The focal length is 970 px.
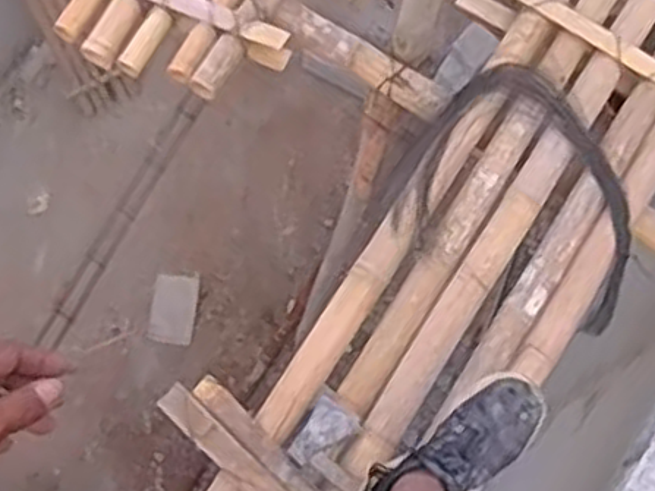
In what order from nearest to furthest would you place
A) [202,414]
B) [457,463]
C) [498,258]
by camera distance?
[457,463]
[202,414]
[498,258]

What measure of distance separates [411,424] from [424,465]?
0.963 ft

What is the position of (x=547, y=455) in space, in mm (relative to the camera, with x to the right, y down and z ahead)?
(541, 517, 2381)

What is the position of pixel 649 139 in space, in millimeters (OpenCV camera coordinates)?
(535, -173, 1659)

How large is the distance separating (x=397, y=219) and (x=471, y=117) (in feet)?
0.725

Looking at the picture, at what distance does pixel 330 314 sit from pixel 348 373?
97 millimetres

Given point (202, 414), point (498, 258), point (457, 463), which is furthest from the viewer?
point (498, 258)

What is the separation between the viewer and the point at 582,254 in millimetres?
1576

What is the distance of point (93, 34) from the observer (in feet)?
5.505

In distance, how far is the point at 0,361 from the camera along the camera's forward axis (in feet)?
2.048

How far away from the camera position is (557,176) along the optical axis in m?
1.643

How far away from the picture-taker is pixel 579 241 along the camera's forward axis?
5.194ft

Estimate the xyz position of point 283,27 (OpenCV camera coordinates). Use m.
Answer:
(-0.076, -0.370, 1.699)

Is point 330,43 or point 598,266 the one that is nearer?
point 598,266

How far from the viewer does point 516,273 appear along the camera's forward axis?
1.625m

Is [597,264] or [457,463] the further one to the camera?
[597,264]

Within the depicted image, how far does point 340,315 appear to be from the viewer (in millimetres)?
1533

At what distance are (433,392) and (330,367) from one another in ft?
0.551

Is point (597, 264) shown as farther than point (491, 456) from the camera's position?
Yes

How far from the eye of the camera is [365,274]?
1.553 m

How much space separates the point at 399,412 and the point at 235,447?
260 millimetres

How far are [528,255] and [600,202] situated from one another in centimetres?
14.1

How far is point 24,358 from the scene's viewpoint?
0.643 metres
